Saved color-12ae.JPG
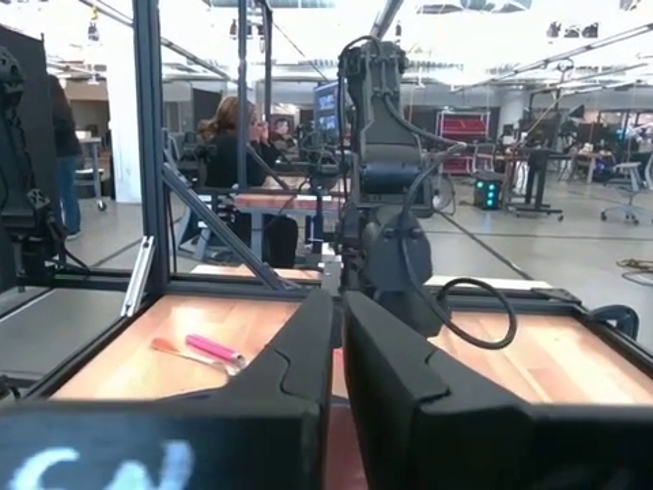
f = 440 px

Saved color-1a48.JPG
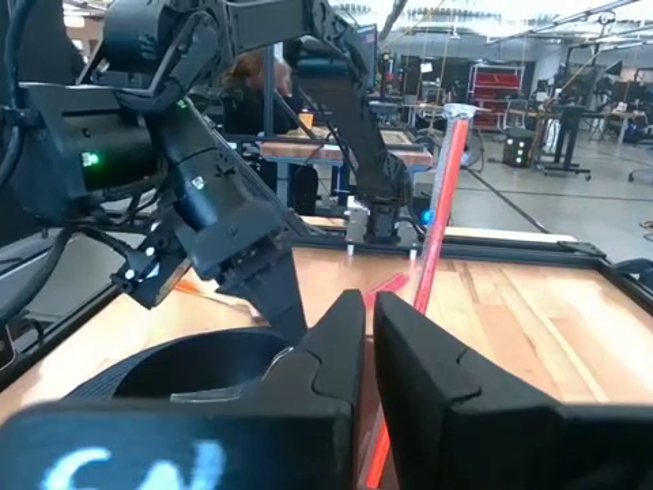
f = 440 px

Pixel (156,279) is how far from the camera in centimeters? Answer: 29.3cm
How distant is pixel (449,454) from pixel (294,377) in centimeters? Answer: 2.4cm
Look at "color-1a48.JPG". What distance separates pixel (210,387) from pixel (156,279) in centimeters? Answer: 17.9cm
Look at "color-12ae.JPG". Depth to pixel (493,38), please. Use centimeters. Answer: 404.9cm
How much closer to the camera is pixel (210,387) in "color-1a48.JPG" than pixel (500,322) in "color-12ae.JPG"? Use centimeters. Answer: 29.6cm
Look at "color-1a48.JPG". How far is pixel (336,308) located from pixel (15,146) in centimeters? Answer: 23.5cm
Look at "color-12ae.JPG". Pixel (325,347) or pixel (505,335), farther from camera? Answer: Pixel (505,335)
